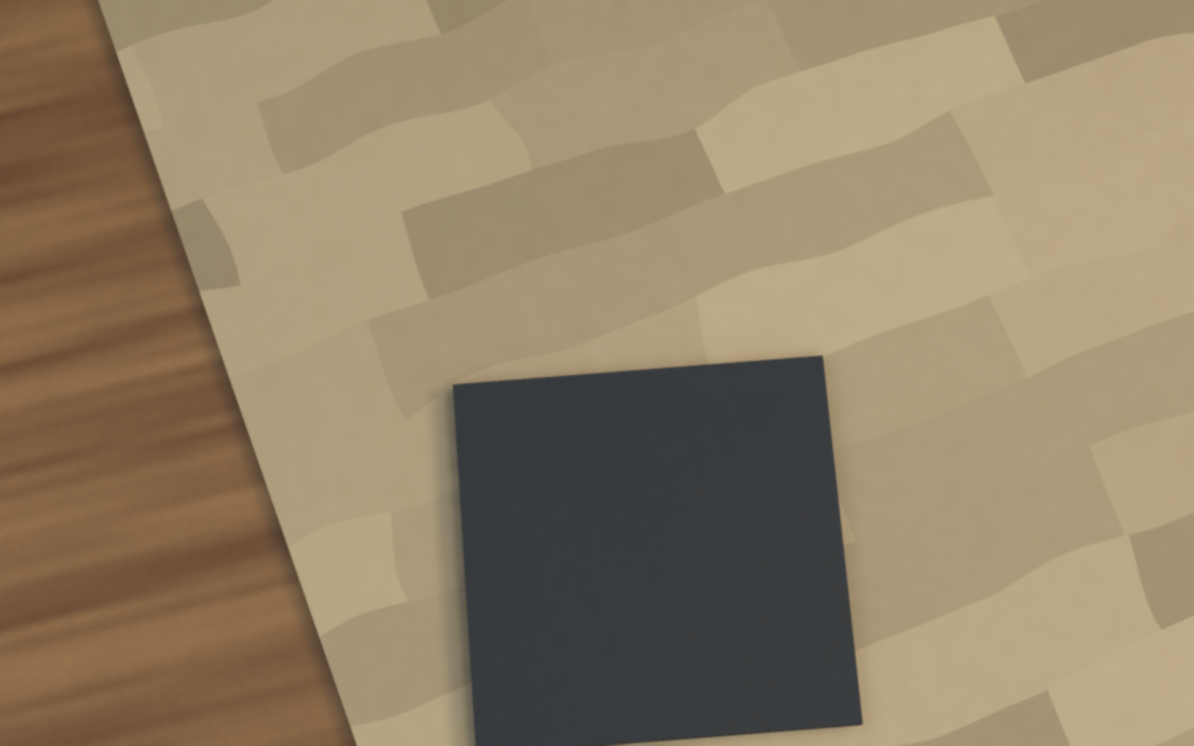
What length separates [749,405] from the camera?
43.0 centimetres

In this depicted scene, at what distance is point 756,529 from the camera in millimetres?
424

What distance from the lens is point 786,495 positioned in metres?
0.426

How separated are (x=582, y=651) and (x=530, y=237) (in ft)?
0.237

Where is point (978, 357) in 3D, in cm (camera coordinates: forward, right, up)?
(43.5, 6.3, 0.3)

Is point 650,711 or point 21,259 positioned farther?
point 21,259

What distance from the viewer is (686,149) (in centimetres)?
44.7

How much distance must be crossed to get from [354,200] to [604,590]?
0.266ft

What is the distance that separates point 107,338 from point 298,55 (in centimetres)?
5.9

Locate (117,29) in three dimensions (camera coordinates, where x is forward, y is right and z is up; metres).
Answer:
(0.456, -0.084, 0.060)

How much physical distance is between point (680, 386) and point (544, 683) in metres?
0.054

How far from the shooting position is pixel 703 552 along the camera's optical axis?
0.423 m

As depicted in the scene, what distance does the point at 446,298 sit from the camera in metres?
0.439

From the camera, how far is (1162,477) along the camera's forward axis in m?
0.428

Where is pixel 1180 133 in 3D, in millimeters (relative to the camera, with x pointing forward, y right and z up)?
(446, 100, 41)

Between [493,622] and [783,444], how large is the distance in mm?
56

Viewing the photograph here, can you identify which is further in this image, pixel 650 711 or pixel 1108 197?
pixel 1108 197

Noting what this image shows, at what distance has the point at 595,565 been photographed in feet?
1.386

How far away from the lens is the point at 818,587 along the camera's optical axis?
1.381ft
